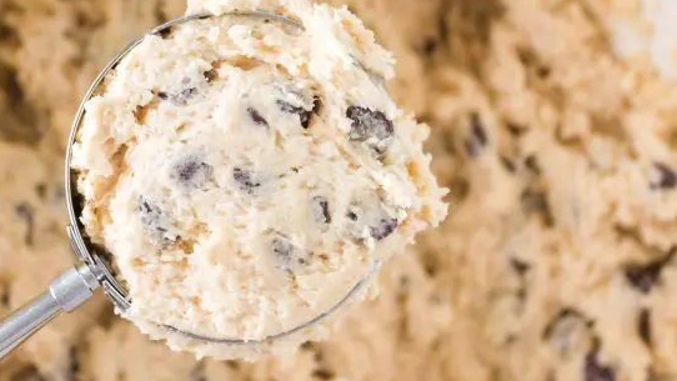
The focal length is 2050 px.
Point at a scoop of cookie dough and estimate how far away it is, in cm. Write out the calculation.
Position in the image: (252, 169)
Endpoints: (130, 316), (370, 33)
Apparent span = √((370 − 130)² + (316 − 33)²) = 371 px
True span ≈ 5.0 cm
Distance = focal length × true span ÷ apparent span = 2050 × 5.0 ÷ 371 = 27.6 cm
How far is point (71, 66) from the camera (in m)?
0.340
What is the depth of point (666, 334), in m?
0.342
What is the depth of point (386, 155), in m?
0.274
